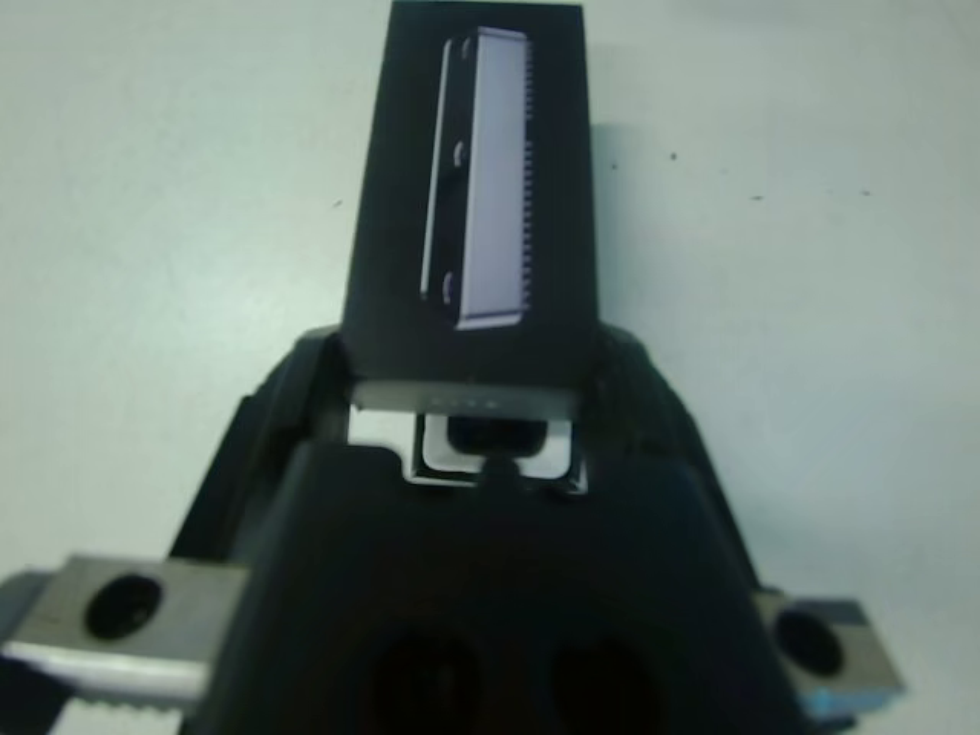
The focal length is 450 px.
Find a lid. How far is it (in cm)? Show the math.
Pixel: (473, 184)
Edge pixels: (361, 205), (592, 213)
Size in the image = sqrt((592 - 361)^2 + (213 - 205)^2) = 231 px
True size ≈ 5.2 cm
Depth = focal length * true size / size in the image = 450 * 5.2 / 231 = 10.1 cm
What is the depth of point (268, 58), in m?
0.176
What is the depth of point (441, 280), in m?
0.097
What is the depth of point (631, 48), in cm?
16.6
